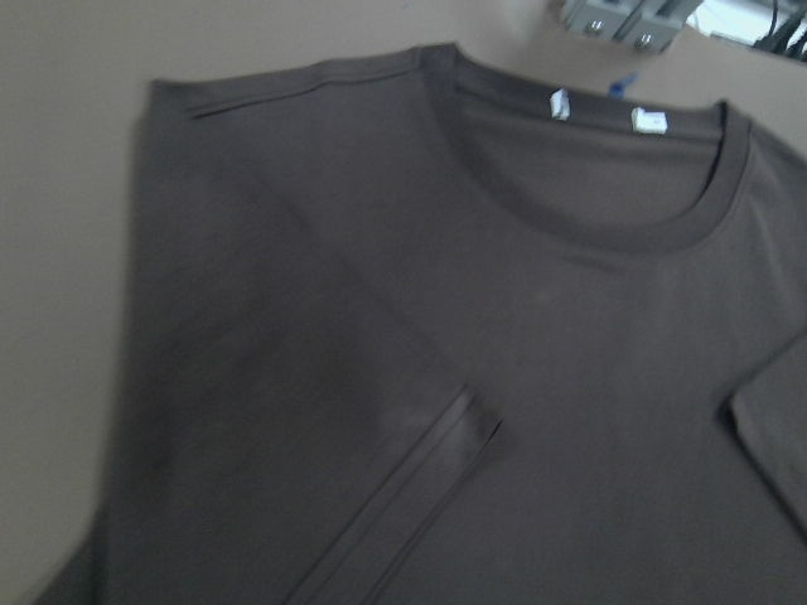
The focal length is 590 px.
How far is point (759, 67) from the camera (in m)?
0.374
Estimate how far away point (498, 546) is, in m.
0.240
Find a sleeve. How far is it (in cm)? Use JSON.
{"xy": [295, 434], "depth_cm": 23.5}
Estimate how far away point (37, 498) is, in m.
0.208
